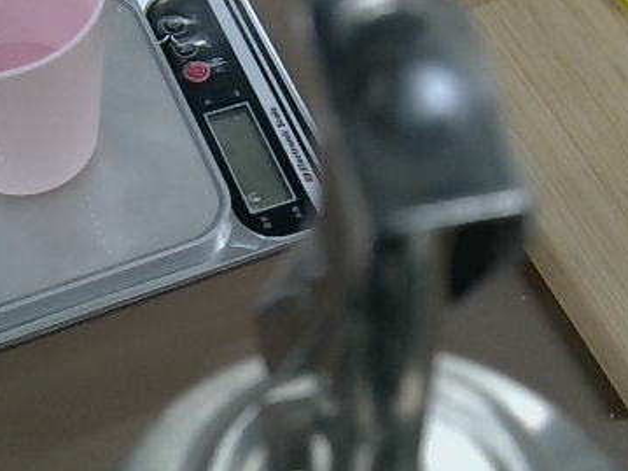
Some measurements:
The z-distance from the camera to pixel (x=480, y=253) is 3.8 inches.
The z-distance from the camera to pixel (x=530, y=337) is 13.8 inches.
The z-distance from the camera to pixel (x=237, y=349) is 13.0 inches.
